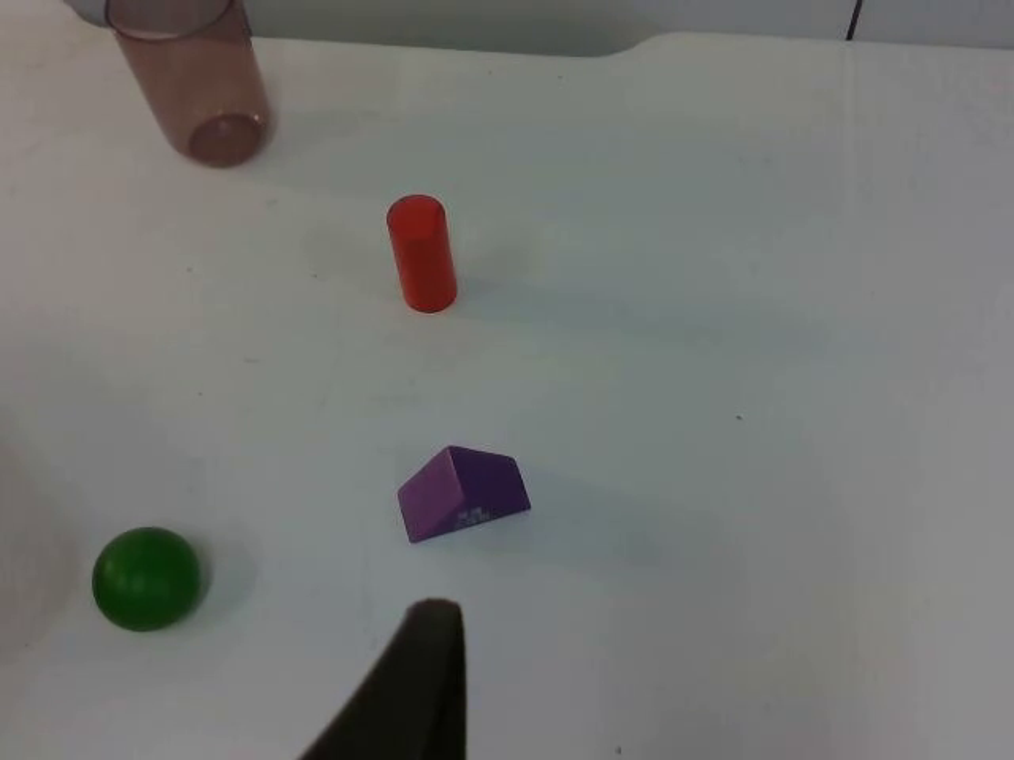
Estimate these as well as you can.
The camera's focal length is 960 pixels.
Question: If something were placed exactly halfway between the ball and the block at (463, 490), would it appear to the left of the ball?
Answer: No

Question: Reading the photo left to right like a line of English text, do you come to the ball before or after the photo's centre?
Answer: Before

